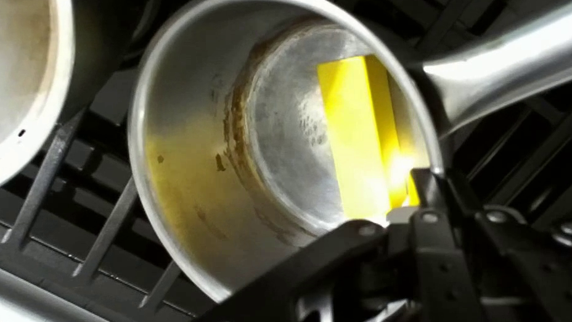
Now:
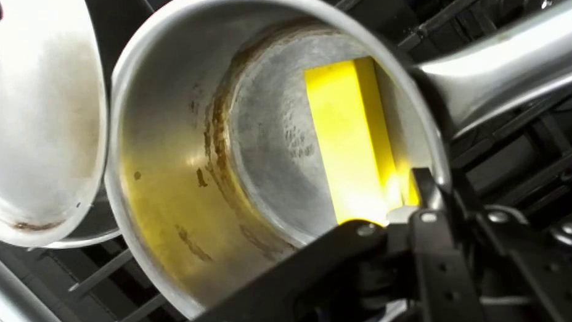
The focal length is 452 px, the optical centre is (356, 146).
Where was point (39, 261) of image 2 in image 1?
[23, 251]
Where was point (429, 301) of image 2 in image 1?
on the gripper
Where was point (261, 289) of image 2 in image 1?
on the gripper
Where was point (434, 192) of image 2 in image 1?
moved
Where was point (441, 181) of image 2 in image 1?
moved
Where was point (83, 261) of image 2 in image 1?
[79, 237]
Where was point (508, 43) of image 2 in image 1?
moved
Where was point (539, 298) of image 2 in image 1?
on the gripper
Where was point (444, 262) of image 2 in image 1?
on the gripper
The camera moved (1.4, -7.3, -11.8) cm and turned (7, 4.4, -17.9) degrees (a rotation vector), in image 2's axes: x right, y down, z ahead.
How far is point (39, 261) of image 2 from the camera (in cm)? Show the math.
In image 1: (23, 251)
Lens distortion: small
With the camera's turn undone = (23, 251) rotated by (-7, -4.4, 17.9) degrees = (-69, 194)
Disparity in x = -69 - 39 = -108 px
Pixels from centre = -69 - 356 = -425 px
Depth = (focal length * move right - pixels from centre * move ahead) / disparity = (452 * 1.4 - (-425) * (-11.8)) / (-108) = (632.8 - 5015) / (-108) = -4382.2 / (-108) = 40.6 cm
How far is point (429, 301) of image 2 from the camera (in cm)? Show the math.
In image 1: it moves with the camera, so can't triangulate
Estimated depth: about 8.7 cm
